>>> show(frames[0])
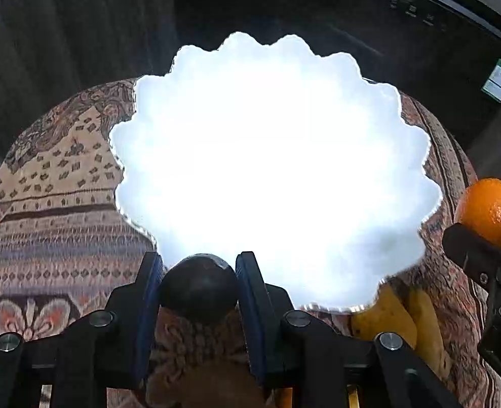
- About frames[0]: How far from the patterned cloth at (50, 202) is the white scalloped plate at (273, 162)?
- 225 mm.
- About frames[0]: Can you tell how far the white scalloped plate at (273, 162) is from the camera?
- 304 mm.
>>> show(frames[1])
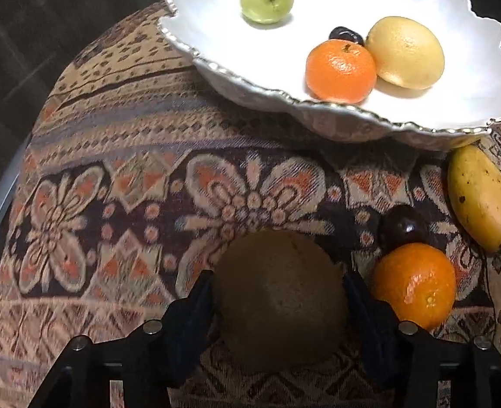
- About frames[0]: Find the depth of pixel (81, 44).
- 366 mm.
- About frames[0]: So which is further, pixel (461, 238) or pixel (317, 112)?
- Pixel (317, 112).
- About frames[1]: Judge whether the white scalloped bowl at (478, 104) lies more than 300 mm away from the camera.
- No.
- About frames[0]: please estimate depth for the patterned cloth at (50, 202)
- 258 mm.
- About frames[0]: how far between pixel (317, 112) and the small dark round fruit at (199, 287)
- 268 mm.
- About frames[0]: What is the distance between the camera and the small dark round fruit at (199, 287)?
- 104 mm.
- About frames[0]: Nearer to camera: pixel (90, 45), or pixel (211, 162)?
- Pixel (211, 162).
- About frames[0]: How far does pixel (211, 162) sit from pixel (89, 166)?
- 126 mm.
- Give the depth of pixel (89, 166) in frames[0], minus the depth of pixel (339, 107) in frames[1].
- 196 mm.
